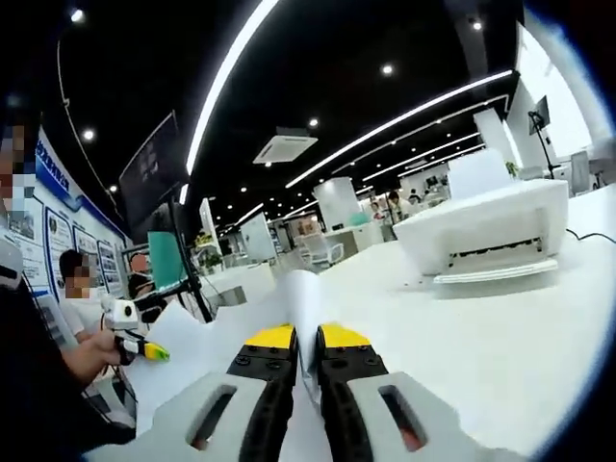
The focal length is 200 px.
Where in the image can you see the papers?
(304,298)

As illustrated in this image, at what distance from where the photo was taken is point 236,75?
1.74m

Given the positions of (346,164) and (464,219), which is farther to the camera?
(346,164)

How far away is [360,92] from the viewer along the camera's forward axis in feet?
8.71

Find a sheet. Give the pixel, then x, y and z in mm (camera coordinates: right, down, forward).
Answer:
[188,361], at (-212, 227, 262)

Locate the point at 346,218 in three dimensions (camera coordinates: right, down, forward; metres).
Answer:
(1.031, -0.424, 5.301)

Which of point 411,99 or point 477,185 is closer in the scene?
point 477,185

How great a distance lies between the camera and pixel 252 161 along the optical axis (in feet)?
11.70

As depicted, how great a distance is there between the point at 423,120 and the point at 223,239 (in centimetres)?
601.6

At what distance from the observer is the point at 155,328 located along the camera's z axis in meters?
0.29

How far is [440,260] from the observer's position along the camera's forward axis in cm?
37.6

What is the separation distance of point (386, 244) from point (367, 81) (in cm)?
279.3

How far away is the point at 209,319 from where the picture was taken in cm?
84.2

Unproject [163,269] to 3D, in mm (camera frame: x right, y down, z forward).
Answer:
(-630, 154, 716)

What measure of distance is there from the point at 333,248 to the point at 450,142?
5.13 meters

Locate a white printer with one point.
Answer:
(486,231)

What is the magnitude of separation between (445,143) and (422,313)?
6.62m

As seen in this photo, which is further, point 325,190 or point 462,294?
point 325,190

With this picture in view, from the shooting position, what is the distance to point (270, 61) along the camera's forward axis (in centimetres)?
167.9

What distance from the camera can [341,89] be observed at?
2.49 metres
